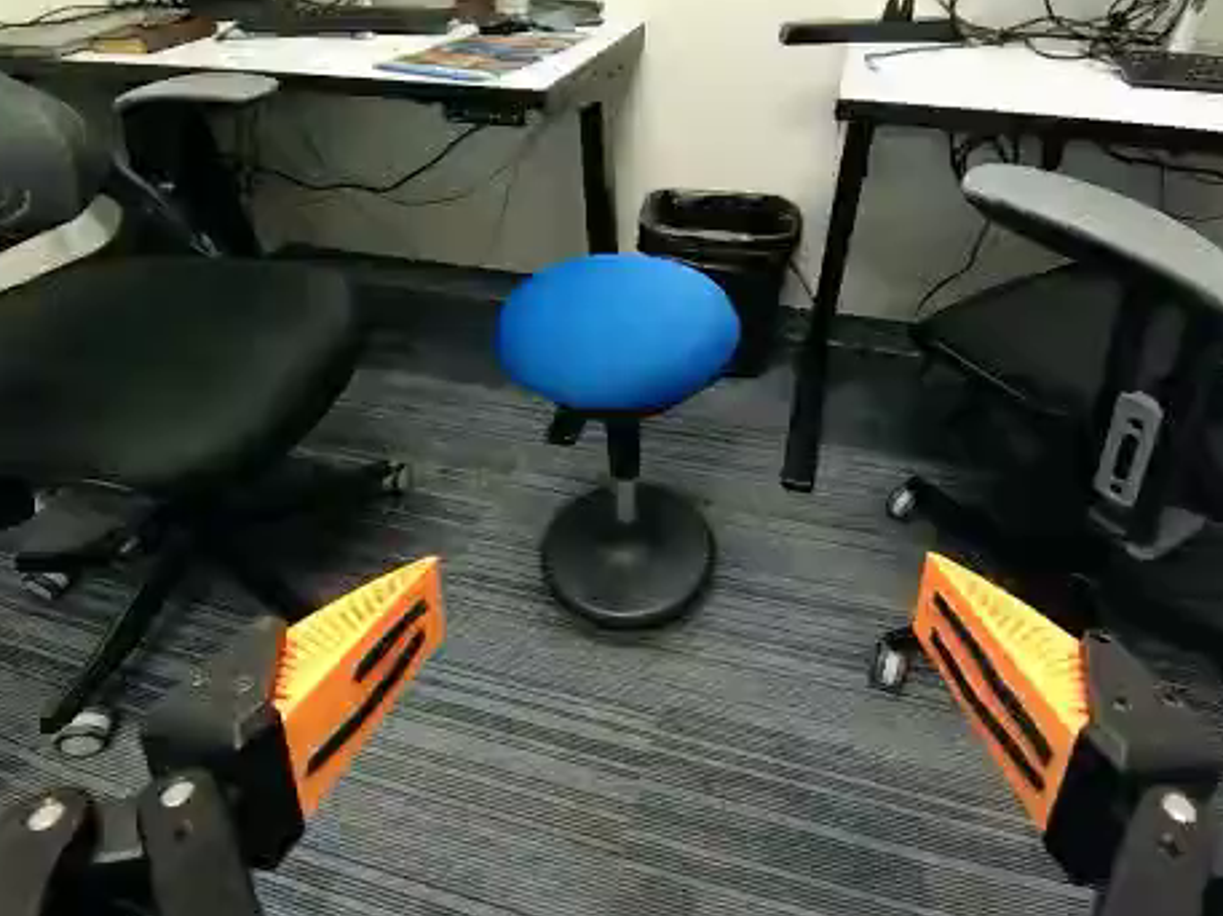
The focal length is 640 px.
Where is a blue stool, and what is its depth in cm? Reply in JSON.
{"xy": [614, 336], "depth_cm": 76.7}
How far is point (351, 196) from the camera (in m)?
1.866
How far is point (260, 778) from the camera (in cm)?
11.2
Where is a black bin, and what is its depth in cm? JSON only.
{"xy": [737, 239], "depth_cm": 142.1}
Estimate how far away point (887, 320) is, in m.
1.758
